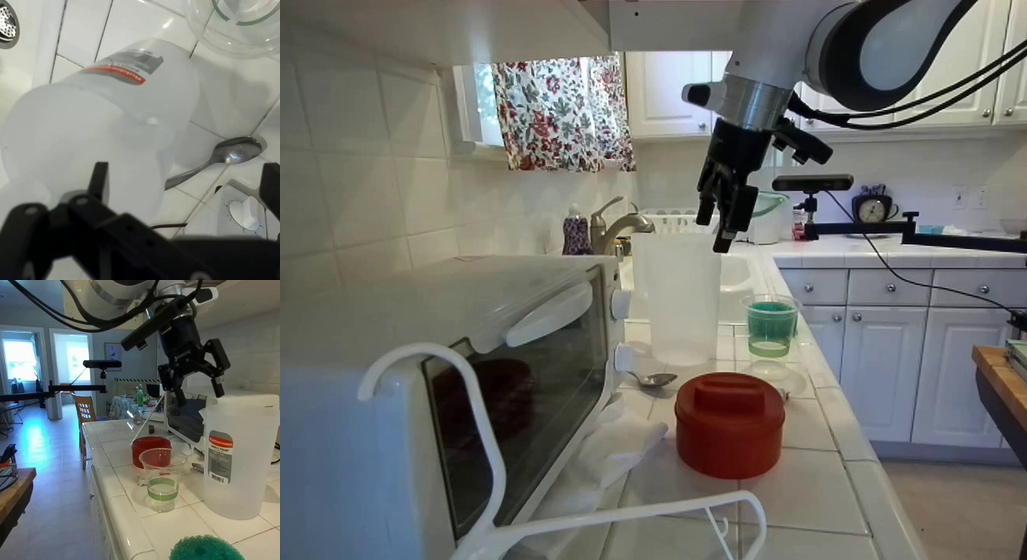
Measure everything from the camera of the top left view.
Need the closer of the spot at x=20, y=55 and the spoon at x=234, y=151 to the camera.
The spoon at x=234, y=151, I think.
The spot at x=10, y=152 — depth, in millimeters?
It's roughly 215 mm from the lens.
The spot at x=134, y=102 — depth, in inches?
Roughly 6.9 in from the viewpoint.
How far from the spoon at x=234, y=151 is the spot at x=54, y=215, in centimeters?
That's roughly 28.6 cm.
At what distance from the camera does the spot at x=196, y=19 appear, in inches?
Close to 12.5 in.
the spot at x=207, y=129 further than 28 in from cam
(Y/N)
N
